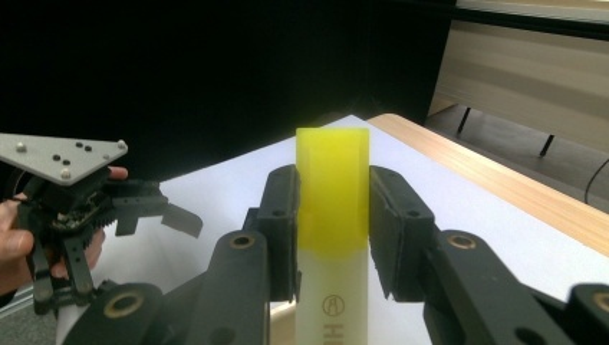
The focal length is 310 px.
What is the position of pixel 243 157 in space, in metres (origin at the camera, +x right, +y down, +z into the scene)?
(-0.101, -0.024, 0.522)

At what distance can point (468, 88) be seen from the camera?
1.508m

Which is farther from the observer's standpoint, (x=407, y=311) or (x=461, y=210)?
(x=461, y=210)

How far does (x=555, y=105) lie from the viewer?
4.061ft

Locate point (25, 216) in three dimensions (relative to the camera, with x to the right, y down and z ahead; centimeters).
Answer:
(-20.6, 3.3, 22.9)

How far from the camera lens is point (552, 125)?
127.7cm

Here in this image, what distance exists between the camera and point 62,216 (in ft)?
0.781

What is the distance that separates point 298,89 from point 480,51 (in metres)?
0.934

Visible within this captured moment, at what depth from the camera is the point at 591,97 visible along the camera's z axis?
1.132 meters

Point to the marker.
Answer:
[333,166]

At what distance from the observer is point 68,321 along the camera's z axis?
30.0 centimetres

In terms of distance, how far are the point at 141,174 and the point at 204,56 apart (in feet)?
1.161

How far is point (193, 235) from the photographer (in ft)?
1.014

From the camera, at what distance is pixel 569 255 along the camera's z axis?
0.321m

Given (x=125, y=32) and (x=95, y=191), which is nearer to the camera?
(x=95, y=191)

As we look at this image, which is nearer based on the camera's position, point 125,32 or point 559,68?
point 125,32

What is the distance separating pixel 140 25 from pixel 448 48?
135.8 cm

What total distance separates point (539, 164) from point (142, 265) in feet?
5.694
